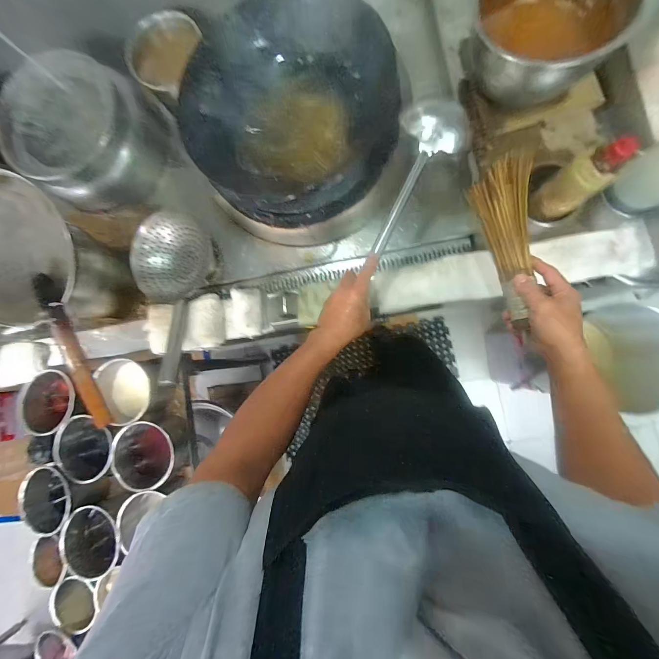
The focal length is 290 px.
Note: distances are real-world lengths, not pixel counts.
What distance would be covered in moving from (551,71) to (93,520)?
1.404 meters

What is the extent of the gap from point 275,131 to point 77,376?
0.648 m

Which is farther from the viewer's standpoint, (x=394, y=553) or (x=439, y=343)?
(x=439, y=343)

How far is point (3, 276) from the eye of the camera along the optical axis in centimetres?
67.2

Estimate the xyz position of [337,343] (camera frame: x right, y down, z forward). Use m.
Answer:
(0.012, 0.022, 0.452)

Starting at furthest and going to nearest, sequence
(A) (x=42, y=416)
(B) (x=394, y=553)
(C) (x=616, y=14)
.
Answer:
1. (A) (x=42, y=416)
2. (C) (x=616, y=14)
3. (B) (x=394, y=553)

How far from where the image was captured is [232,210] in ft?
2.334

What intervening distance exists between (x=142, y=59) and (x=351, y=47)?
528 millimetres

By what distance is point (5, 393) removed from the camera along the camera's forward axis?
122.8 centimetres

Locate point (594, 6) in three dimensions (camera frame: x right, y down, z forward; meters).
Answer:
(0.504, -0.613, 0.545)

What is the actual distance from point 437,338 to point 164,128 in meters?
1.247

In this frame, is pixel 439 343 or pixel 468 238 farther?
pixel 439 343

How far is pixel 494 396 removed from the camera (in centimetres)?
130.9

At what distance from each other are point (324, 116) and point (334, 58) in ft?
0.357

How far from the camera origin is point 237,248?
0.775 meters

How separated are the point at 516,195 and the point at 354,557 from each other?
0.519 m

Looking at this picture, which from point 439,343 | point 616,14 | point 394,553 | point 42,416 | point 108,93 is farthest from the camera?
point 439,343

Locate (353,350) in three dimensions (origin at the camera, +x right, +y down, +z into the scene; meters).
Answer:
(0.075, 0.065, 0.892)

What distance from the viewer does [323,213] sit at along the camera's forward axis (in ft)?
2.183

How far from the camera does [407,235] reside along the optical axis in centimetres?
71.5

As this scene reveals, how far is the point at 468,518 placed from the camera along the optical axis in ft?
0.641

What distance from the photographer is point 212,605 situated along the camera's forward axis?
18.7 cm

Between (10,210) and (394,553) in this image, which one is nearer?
(394,553)
